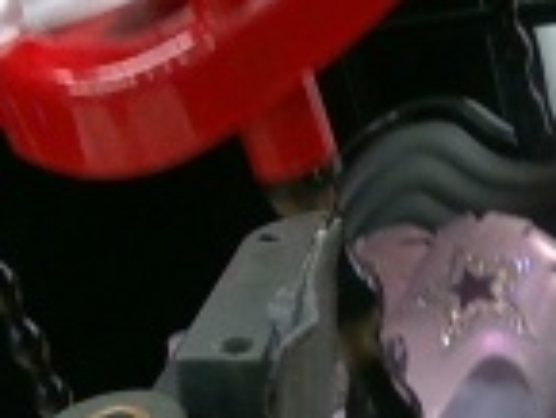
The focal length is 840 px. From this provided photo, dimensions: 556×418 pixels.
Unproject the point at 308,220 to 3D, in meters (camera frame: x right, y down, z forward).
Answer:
(0.004, 0.001, 0.107)

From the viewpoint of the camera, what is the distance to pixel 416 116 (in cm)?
47.6

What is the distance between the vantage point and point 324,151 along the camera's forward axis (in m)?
0.154

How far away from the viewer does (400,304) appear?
1.068 ft

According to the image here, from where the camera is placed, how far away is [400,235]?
0.372m

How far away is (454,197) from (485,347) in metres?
0.132

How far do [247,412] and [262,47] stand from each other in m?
0.085

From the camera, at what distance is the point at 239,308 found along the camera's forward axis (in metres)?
0.082

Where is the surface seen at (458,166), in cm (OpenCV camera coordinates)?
(9.3, -2.2, 41.7)

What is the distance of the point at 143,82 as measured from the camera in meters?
0.153

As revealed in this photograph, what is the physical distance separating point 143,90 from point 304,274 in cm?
7.4

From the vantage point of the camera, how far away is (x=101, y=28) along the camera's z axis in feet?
0.584

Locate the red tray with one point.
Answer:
[201,74]

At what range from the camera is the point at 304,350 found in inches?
3.19
